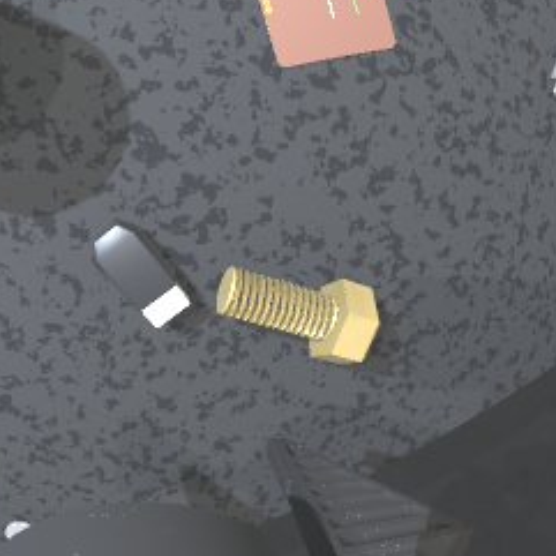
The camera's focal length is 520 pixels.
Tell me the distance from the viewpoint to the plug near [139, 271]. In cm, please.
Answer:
19 centimeters
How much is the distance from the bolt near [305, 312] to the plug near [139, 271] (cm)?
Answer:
7 centimeters
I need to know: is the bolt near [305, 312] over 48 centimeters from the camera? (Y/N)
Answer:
N
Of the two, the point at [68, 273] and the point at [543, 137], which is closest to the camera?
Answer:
the point at [68, 273]
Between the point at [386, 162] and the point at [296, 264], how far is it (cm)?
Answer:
6 centimeters
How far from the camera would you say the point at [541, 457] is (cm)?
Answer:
152 centimeters
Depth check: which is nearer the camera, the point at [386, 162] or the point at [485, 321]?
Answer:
the point at [386, 162]
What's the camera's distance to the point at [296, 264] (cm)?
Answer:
22 centimeters
